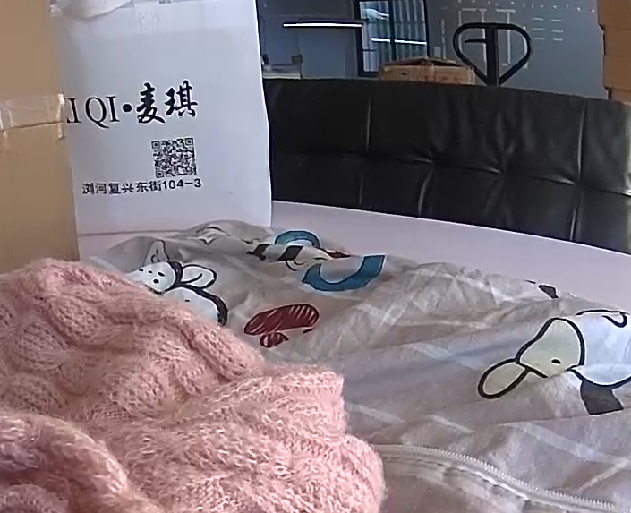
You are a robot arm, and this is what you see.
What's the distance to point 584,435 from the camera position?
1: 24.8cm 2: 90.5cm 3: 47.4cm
1

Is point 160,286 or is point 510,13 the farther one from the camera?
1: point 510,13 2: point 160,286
1

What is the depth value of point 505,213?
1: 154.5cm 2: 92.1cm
1

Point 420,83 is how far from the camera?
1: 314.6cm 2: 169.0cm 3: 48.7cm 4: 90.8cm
2

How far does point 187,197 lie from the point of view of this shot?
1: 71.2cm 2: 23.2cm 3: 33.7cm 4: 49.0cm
1

